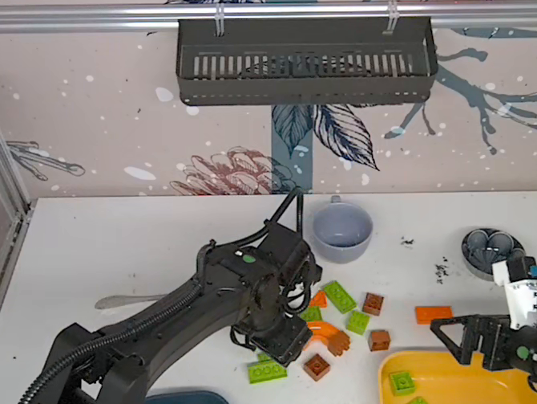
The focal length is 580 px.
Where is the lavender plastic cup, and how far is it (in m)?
(342, 230), 1.135 m
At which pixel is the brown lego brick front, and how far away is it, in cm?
(316, 366), 96.8 cm
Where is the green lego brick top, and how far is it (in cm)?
(337, 292), 108.4 cm
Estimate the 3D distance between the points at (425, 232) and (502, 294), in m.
0.443
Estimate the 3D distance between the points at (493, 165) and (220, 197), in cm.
59.0
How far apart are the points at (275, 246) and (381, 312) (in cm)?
37.6
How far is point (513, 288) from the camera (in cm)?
76.2
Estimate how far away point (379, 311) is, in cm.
105.0
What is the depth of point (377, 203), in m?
1.254
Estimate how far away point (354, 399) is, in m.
0.950
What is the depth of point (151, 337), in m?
0.546
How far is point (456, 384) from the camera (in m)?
0.954
